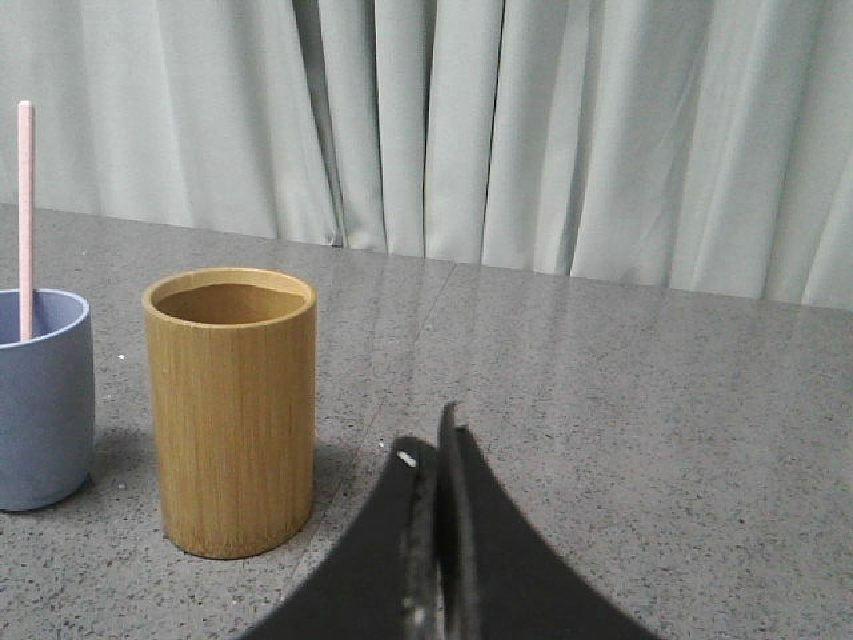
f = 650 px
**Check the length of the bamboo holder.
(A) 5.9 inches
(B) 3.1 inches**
A

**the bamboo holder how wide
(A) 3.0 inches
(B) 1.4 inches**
A

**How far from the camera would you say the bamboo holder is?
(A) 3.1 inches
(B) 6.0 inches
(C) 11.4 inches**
C

